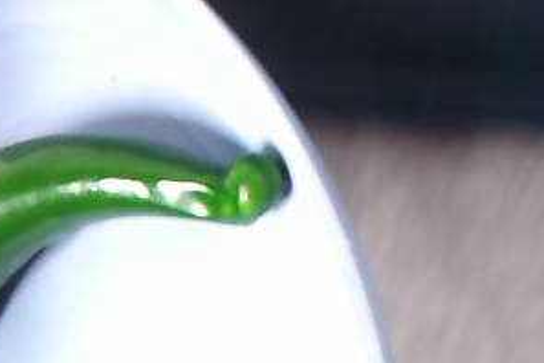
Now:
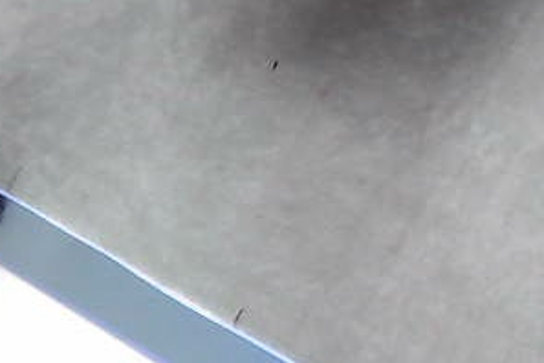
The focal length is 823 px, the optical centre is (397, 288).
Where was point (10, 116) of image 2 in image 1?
out of view
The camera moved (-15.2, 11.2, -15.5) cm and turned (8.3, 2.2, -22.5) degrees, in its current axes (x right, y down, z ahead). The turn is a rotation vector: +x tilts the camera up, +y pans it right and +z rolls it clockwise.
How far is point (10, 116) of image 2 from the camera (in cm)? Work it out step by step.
Same point in image 1: out of view, so can't triangulate
Depth ≈ 59.1 cm
